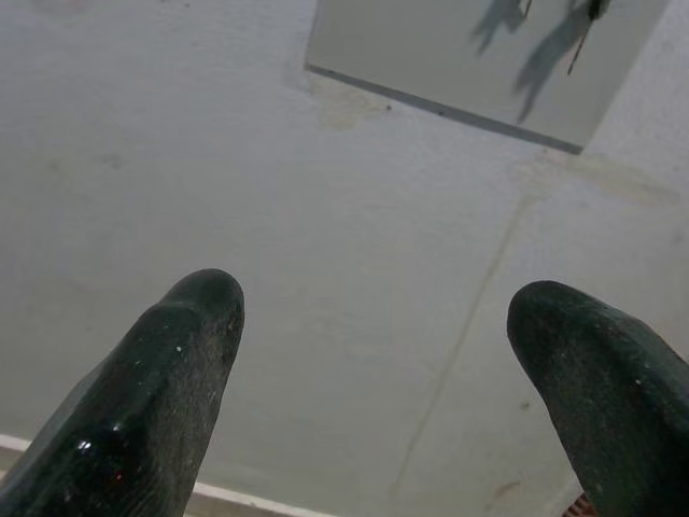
Operator: how far apart point (292, 178) and point (357, 323)
I need it in millimetres. Format: JSON
Robot: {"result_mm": 210}
Operator: In this picture, how far from the camera is point (183, 156), in millimetres? Format: JSON
Robot: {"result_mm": 490}
Operator: Give the depth of point (292, 178) relative to the camera. I need it in millimetres. Format: JSON
Robot: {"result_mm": 491}
Operator: Nearer to camera: point (273, 227), or point (591, 78)? Format: JSON
Robot: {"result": "point (591, 78)"}
